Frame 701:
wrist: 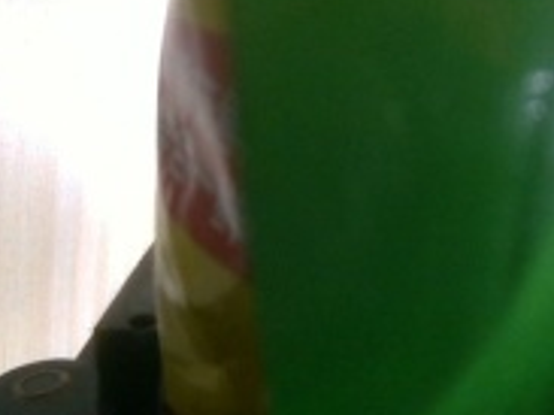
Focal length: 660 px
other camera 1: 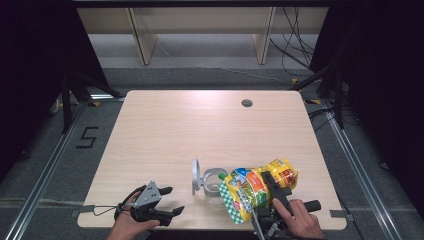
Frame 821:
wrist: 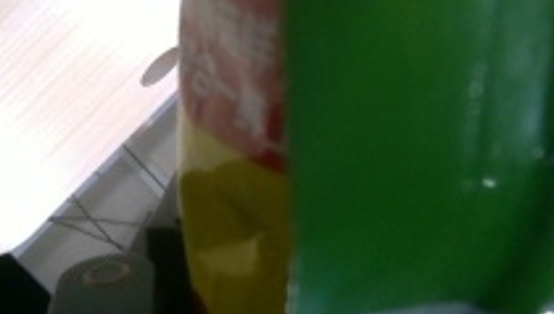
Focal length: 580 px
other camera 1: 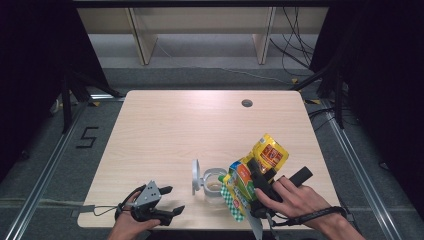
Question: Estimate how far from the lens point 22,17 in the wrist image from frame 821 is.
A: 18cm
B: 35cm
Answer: B

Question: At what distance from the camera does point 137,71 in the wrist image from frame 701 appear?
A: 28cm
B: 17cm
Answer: A

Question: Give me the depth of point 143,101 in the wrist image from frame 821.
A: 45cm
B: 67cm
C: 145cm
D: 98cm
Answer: B

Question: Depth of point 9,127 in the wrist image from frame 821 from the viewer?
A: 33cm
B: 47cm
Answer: B

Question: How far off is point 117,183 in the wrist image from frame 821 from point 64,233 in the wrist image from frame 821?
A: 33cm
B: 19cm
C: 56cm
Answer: A

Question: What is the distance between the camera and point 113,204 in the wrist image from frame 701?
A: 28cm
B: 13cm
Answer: A

